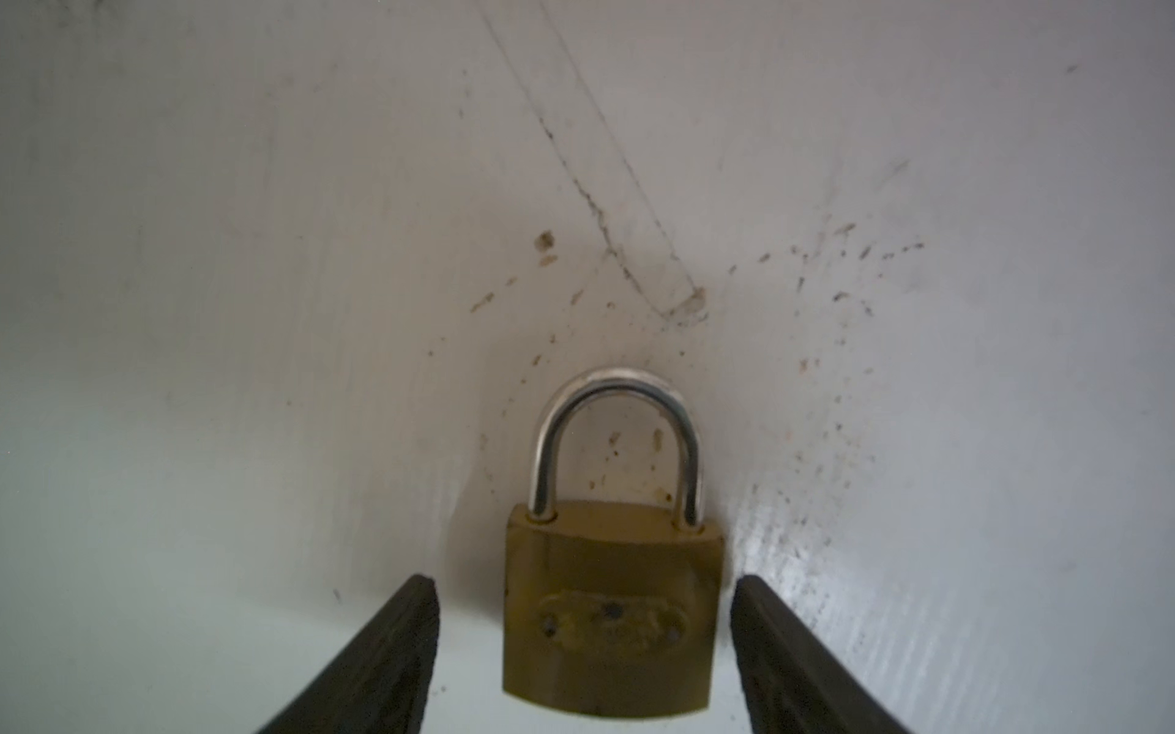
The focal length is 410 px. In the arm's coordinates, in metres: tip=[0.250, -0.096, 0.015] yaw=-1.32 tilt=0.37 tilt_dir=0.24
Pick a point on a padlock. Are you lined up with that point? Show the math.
Padlock: pixel (611, 610)
Going straight down, the gripper lands at: (582, 603)
Offset right in the image ≈ 0.006 m
Offset up in the image ≈ 0.003 m
Image right, in the arm's axes = (cos(yaw), sin(yaw)) = (cos(-1.32), sin(-1.32)) = (0.248, -0.969)
Image up, in the arm's axes = (-sin(yaw), cos(yaw)) = (0.969, 0.248)
Move = offset right × image right + offset up × image up = 0.006 × (0.248, -0.969) + 0.003 × (0.969, 0.248) = (0.004, -0.005) m
New position = tip + move = (0.250, -0.096) + (0.004, -0.005) = (0.254, -0.101) m
Distance to move = √(0.004² + (-0.005)²) = 0.006 m
Lined up (within 0.02 m)? 0.006 < 0.02, so yes
